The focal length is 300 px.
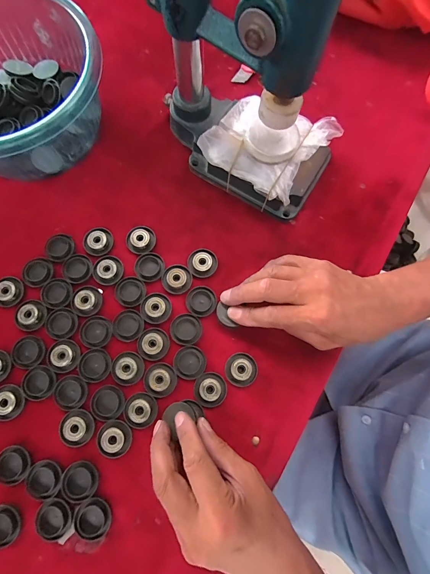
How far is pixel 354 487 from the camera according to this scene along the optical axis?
0.37 metres

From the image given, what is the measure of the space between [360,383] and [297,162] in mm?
332

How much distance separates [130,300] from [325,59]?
0.43m

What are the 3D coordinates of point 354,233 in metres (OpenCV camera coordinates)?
(0.166, -0.064, 0.350)

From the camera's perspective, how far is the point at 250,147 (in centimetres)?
32.3

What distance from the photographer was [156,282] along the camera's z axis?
327 millimetres

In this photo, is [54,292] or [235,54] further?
[54,292]

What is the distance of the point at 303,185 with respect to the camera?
0.33m

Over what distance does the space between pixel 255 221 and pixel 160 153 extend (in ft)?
0.49

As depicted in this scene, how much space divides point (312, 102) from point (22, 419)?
51.4 centimetres

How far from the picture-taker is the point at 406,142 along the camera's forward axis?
385mm

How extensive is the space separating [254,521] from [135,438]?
5.16 inches

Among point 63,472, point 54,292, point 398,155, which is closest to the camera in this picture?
point 63,472

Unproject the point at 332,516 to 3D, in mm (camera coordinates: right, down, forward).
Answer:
(159, 309, 399)

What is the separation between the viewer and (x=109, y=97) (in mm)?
403

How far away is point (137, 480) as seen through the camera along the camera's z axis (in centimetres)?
28.1

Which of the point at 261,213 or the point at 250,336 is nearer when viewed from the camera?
the point at 250,336

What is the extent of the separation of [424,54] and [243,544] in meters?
0.59

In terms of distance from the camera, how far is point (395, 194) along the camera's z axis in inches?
14.35

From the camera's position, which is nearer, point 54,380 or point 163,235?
point 54,380

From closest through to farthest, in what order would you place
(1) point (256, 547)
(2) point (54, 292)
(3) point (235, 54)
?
(1) point (256, 547)
(3) point (235, 54)
(2) point (54, 292)

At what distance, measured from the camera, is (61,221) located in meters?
0.35

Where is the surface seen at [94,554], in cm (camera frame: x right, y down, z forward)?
(-10.9, 24.0, 26.5)
